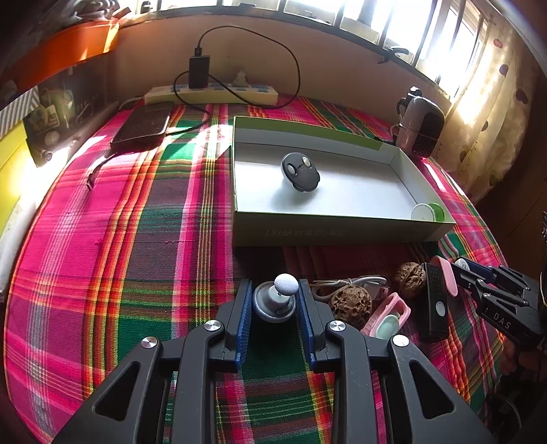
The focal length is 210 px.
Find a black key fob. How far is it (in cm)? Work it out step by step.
Location: (301, 171)
Edge pixels: (287, 153), (314, 189)
Size in the image = √((314 - 287)² + (189 - 153)²) = 45 px
Real size ≈ 4.2 cm
Distance from the camera = focal length × real size / size in the image = 210 × 4.2 / 45 = 19.6 cm
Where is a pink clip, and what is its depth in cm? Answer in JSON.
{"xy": [388, 314], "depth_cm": 11.1}
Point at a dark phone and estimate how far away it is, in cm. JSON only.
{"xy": [142, 123], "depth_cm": 21.9}
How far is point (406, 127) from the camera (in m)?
0.297
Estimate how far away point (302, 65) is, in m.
0.384
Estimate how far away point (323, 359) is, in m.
0.063
